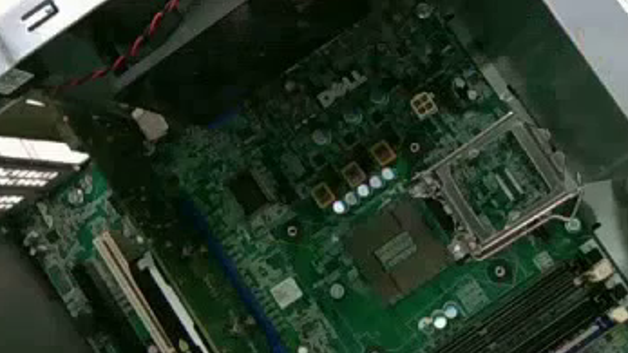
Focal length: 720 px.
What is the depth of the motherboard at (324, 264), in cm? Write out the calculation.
True size ~ 25.0 cm
Opposite edges: (96, 350), (566, 174)
Apparent size = sqrt((566 - 96)**2 + (350 - 174)**2) = 502 px
Distance from the camera = focal length * true size / apparent size = 720 * 25.0 / 502 = 35.9 cm
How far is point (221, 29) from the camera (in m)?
0.283
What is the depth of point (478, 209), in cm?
35.6
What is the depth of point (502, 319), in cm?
35.0
